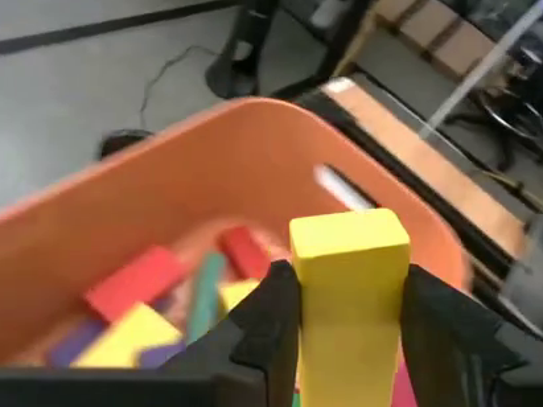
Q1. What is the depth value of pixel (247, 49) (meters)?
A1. 1.81 meters.

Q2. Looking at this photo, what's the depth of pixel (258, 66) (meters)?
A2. 2.06 meters.

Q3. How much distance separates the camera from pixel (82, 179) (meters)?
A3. 0.21 meters.

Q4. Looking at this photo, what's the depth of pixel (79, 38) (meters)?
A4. 1.83 meters.

